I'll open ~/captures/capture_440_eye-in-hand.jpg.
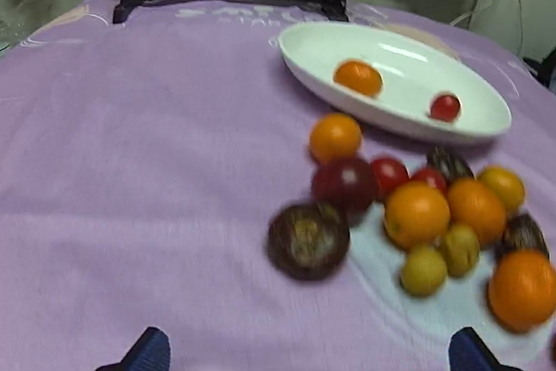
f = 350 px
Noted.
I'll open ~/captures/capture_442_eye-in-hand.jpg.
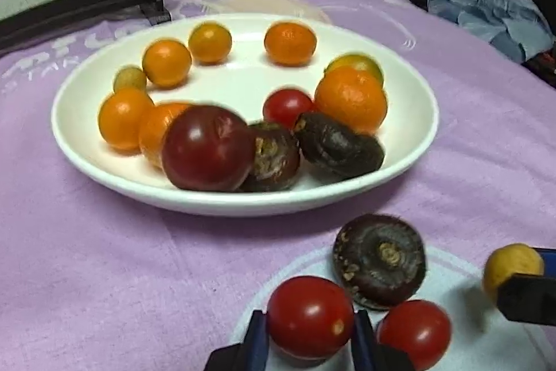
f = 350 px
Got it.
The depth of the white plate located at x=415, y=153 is 16.7 cm.
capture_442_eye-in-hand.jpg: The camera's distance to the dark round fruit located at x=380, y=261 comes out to 14.5 cm.
